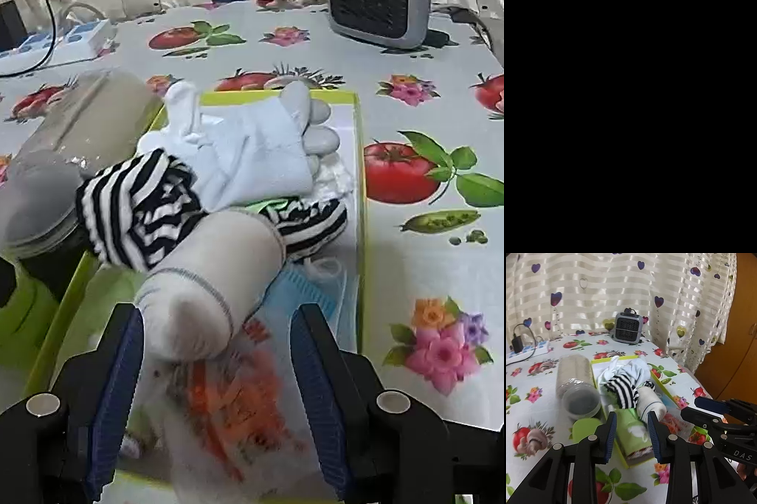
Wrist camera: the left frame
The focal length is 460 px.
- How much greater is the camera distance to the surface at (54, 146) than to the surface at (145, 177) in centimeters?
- The offset in depth of the surface at (54, 146) relative to the surface at (145, 177) is 6.0 centimeters.
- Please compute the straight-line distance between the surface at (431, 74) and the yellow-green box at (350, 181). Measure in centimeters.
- The 3D distance between the surface at (431, 74) and the yellow-green box at (350, 181) comes to 20.1 centimeters.
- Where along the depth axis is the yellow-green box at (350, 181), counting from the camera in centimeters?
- The yellow-green box at (350, 181) lies at roughly 27.9 centimeters from the camera.
